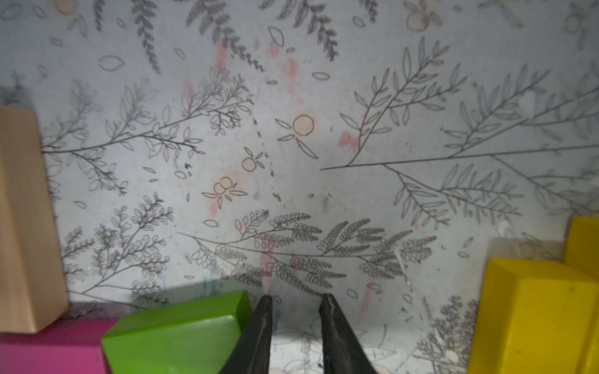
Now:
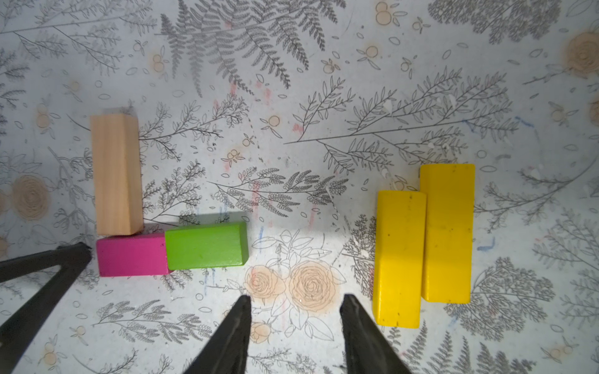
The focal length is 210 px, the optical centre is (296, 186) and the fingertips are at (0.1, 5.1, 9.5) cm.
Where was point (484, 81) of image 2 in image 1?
out of view
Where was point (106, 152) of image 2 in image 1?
out of view
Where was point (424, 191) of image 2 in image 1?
[575, 266]
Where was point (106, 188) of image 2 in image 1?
out of view
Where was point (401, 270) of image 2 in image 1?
out of view
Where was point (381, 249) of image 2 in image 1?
[498, 369]
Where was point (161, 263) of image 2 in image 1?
out of view
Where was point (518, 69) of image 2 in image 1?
out of view
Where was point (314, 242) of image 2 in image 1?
[368, 337]
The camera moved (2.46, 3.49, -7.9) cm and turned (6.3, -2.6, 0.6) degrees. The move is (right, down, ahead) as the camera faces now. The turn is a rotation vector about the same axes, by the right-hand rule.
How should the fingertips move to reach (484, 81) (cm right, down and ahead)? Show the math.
Match in image 1: out of view, so can't triangulate
Estimated depth ≈ 15.3 cm
Right of the camera ≈ 13.8 cm
Down from the camera ≈ -7.2 cm
From the fingertips = (right, down, depth) - fingertips = (13.8, -7.2, 15.3) - (0.1, 5.1, 9.5) = (13.7, -12.3, 5.8) cm
Is that point where the fingertips would close? no
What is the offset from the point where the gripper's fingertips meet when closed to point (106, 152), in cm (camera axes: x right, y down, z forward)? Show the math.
Match in image 1: out of view, so can't triangulate
Estimated depth ≈ 16.7 cm
Right of the camera ≈ -15.2 cm
Down from the camera ≈ -2.5 cm
From the fingertips = (right, down, depth) - fingertips = (-15.2, -2.5, 16.7) - (0.1, 5.1, 9.5) = (-15.3, -7.6, 7.2) cm
Is that point where the fingertips would close? no
